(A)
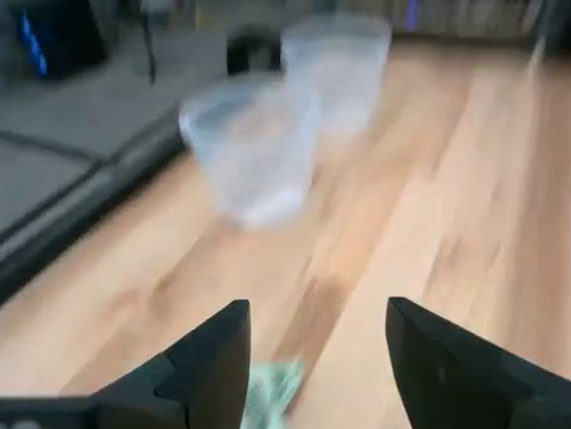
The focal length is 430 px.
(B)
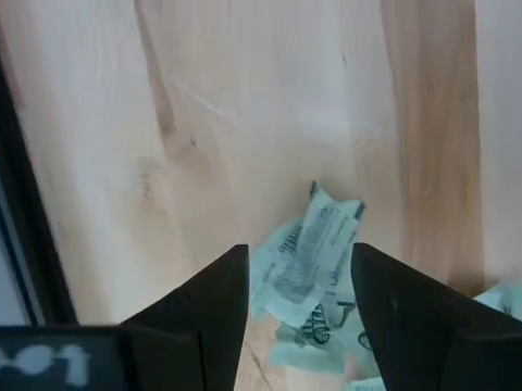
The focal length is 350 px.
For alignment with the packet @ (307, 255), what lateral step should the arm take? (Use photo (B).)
0.3 centimeters right
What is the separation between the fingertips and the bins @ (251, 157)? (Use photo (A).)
~20.1 centimeters
